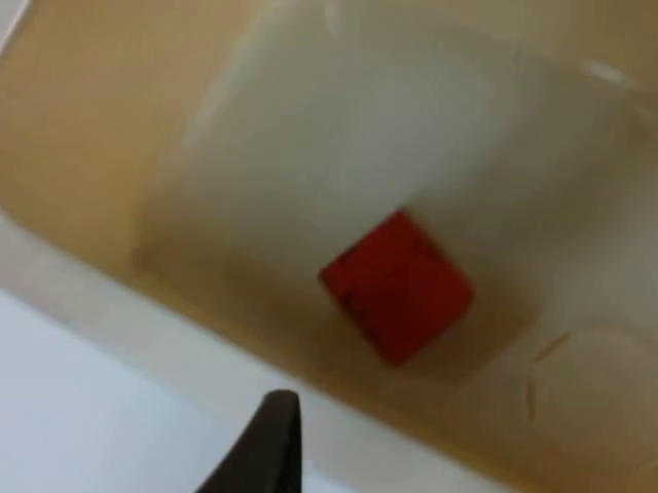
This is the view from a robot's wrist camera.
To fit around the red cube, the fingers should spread 0.055 meters.
